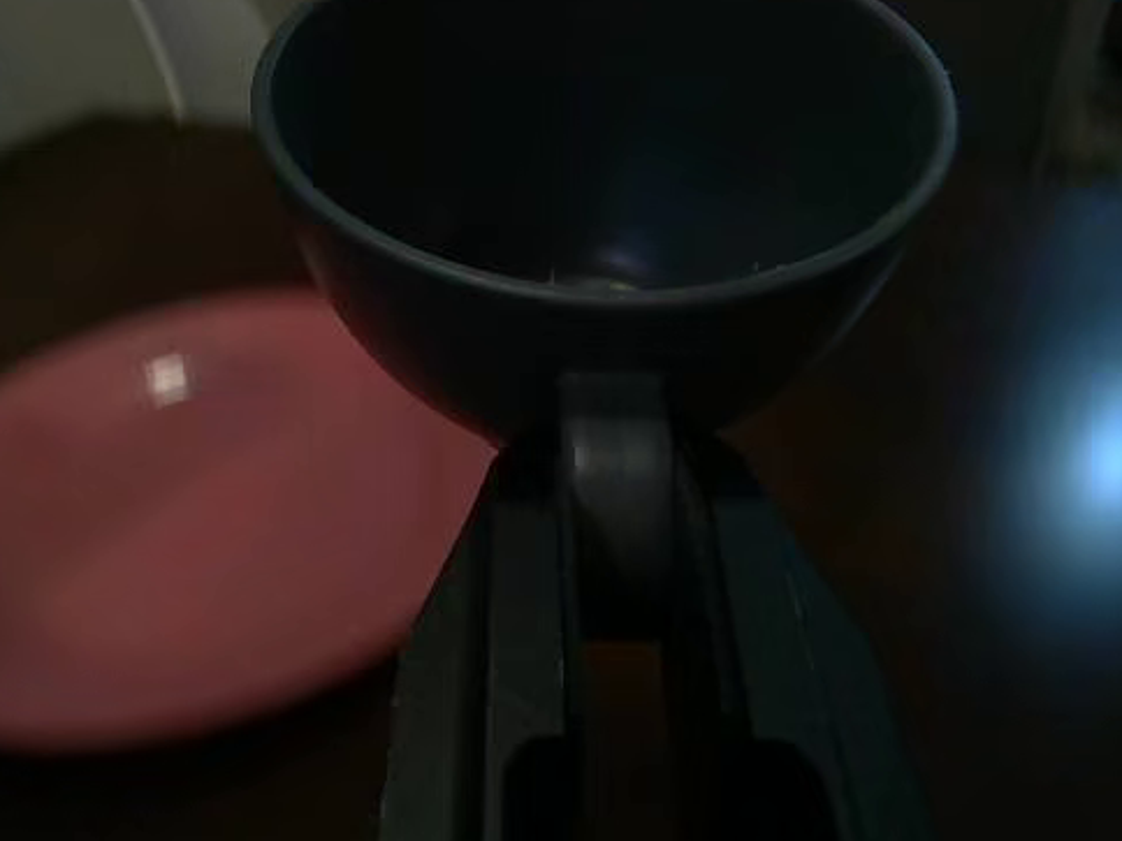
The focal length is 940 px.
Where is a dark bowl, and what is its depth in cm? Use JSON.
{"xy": [573, 144], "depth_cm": 16.7}
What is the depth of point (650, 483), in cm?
9.1
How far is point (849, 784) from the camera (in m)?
0.065
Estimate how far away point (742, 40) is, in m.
0.148
